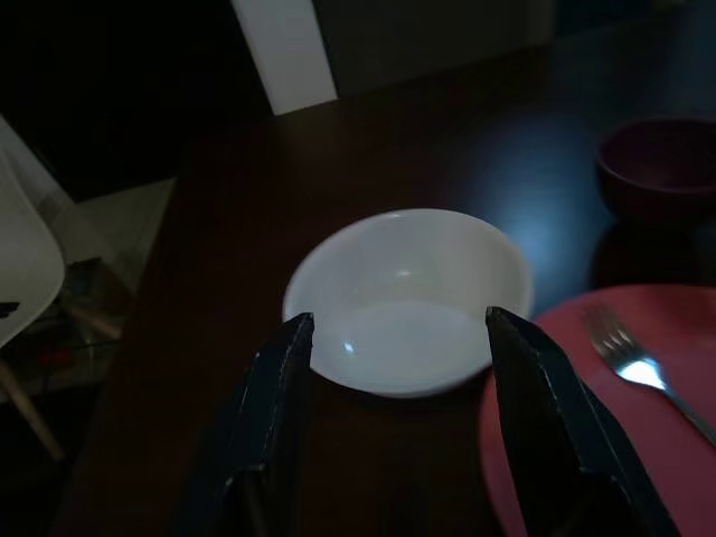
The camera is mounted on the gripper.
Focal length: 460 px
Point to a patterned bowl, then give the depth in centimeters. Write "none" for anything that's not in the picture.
none
Is the distance from the camera to the white bowl at pixel column 403, row 291 smaller than the distance from the camera to the spot at pixel column 158, row 262? Return a boolean. Write "none" for anything that's not in the picture.
True
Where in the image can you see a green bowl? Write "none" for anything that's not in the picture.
none
How long would a straight line from the spot at pixel column 59, row 275 to the spot at pixel column 177, row 363 be?
69.1 centimeters.
